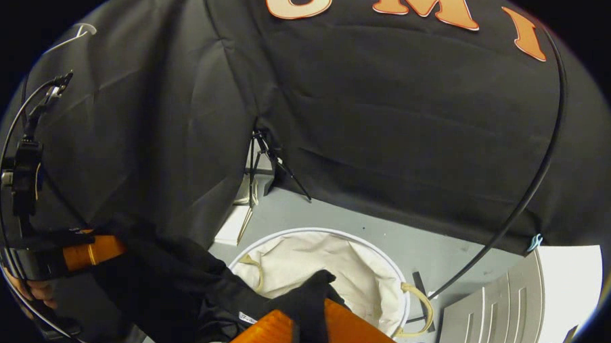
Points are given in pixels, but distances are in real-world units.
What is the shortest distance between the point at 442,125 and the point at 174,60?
1053 millimetres

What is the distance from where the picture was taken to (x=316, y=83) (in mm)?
744

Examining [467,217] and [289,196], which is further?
[289,196]

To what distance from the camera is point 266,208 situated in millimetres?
931

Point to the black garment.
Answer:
(173, 284)

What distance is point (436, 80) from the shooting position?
0.53 m

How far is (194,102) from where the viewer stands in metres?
0.80

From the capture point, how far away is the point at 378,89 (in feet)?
2.13

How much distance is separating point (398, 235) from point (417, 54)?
0.77 m

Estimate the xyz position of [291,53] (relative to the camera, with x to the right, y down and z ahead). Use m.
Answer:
(-0.049, -0.522, 0.718)

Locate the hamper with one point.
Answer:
(373, 276)

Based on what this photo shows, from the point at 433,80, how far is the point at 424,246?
0.70m

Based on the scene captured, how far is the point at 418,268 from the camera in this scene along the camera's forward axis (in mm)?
650

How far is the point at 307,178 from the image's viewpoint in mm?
994

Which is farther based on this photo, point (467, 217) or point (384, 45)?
point (467, 217)

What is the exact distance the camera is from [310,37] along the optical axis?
2.127 ft

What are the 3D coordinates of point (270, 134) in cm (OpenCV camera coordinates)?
(-15.0, -18.3, 91.3)

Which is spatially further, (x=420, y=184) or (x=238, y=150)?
(x=238, y=150)

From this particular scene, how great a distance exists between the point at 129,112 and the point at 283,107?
25.32 inches
